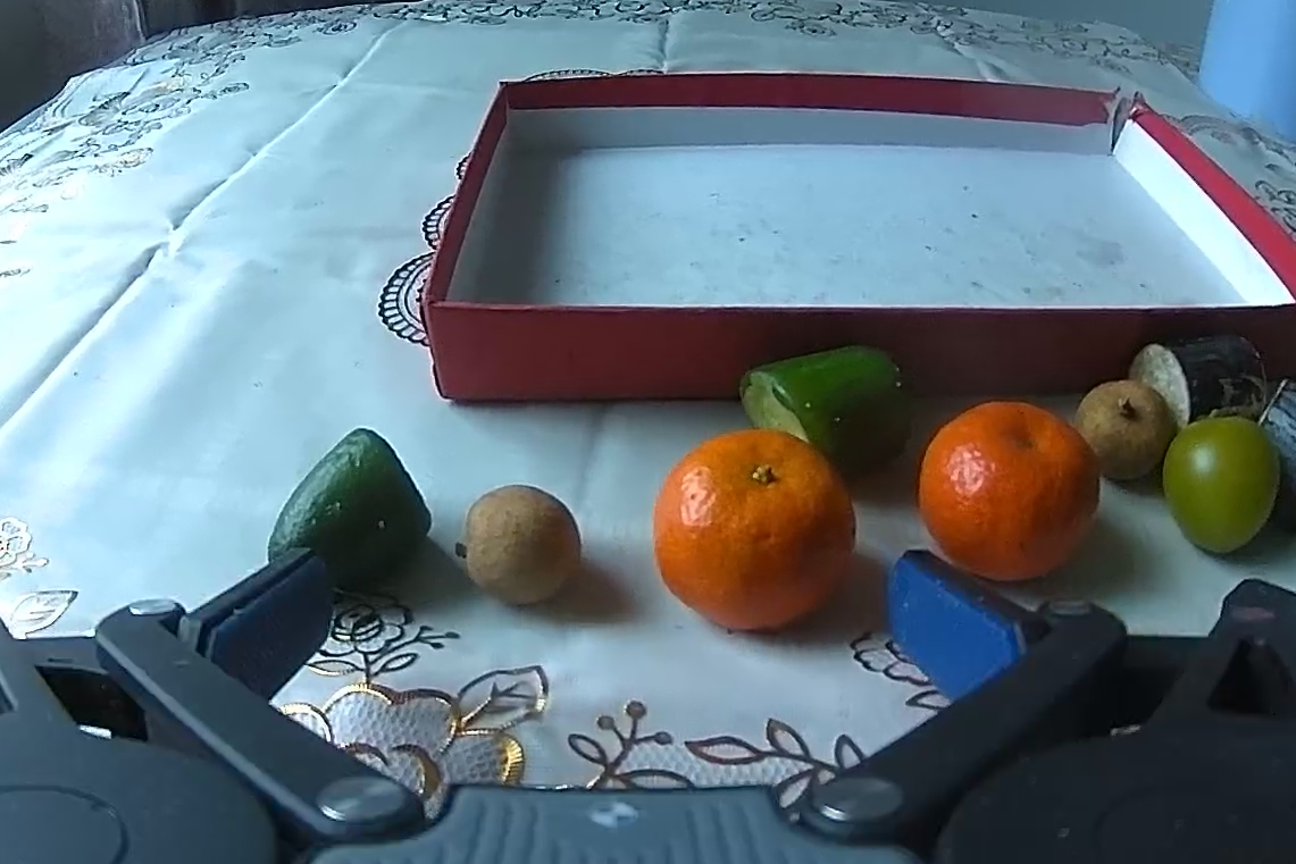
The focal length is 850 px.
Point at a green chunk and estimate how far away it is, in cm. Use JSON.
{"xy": [354, 510], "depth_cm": 17.7}
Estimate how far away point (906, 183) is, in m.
0.346
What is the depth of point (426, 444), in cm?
22.6
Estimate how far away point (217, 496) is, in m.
0.208
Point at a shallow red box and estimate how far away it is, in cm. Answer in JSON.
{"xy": [645, 237], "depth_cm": 30.9}
